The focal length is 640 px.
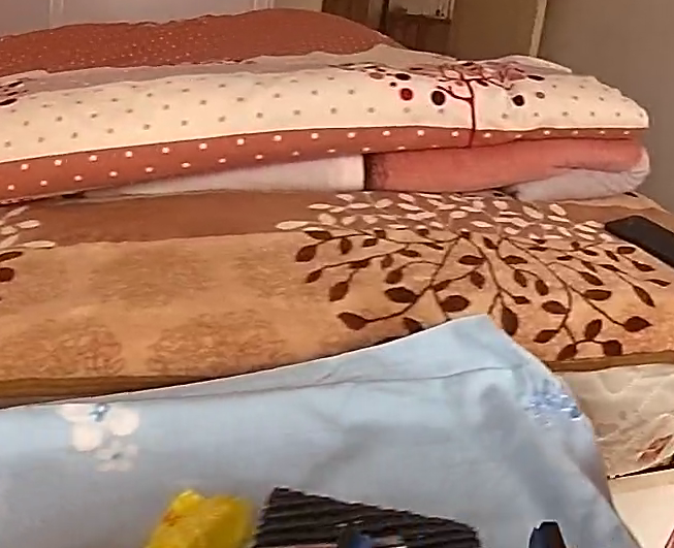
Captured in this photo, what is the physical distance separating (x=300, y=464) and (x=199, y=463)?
0.186 feet

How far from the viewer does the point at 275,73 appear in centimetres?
66.3

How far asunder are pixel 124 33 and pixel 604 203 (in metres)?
1.29

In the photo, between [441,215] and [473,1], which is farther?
[473,1]

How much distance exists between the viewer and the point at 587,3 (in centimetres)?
220.3

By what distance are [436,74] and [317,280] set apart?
30.5 cm

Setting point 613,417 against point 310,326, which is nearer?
point 310,326

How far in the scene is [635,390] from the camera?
0.55 meters

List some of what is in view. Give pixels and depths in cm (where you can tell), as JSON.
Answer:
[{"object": "black foam net", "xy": [416, 544]}, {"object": "bed", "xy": [199, 312], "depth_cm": 47.7}, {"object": "pale blue cloth", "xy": [344, 425], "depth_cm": 37.1}]

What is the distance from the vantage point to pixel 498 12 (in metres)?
2.79

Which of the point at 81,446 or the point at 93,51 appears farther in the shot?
the point at 93,51

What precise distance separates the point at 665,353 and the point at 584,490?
26.9 centimetres

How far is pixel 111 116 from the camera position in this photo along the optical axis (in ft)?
2.01

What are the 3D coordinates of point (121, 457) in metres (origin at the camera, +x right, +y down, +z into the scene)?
(-0.124, 0.097, 0.333)

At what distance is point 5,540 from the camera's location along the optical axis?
270 mm

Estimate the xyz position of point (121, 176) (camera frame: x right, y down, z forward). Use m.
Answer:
(-0.225, -0.106, 0.633)

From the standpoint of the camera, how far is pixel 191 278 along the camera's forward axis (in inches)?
20.30

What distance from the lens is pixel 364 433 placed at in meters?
0.37
